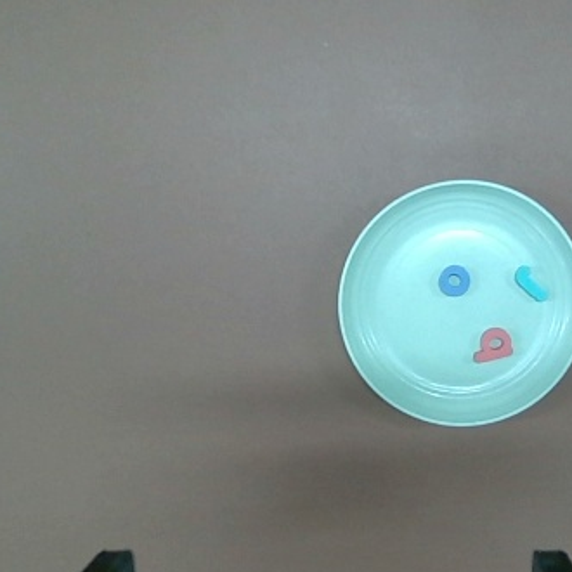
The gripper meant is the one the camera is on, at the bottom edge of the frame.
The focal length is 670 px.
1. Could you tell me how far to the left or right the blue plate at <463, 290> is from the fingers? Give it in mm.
79 right
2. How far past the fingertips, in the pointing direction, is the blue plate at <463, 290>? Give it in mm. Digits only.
391
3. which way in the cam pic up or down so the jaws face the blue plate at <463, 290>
up
